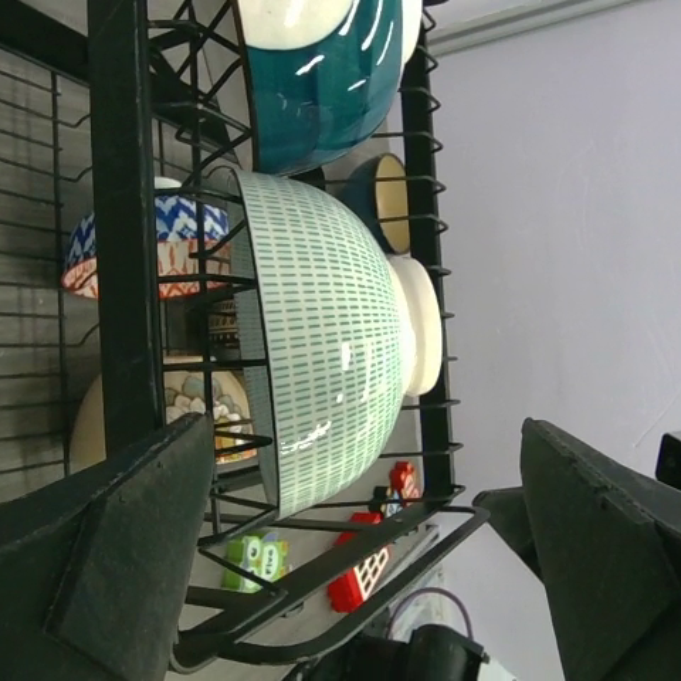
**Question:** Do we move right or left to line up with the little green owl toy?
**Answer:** Left.

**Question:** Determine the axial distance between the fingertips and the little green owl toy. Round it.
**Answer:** Approx. 5 inches.

